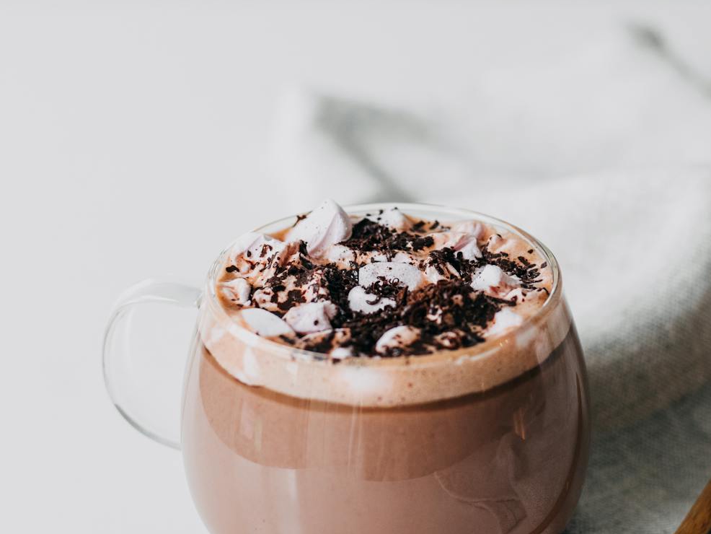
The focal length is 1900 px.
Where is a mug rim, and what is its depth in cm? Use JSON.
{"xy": [404, 357], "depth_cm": 45.7}
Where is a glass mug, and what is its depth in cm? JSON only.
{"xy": [368, 446], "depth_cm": 45.6}
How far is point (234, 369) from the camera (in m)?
0.470
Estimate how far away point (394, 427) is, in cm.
45.6
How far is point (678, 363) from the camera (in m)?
0.598
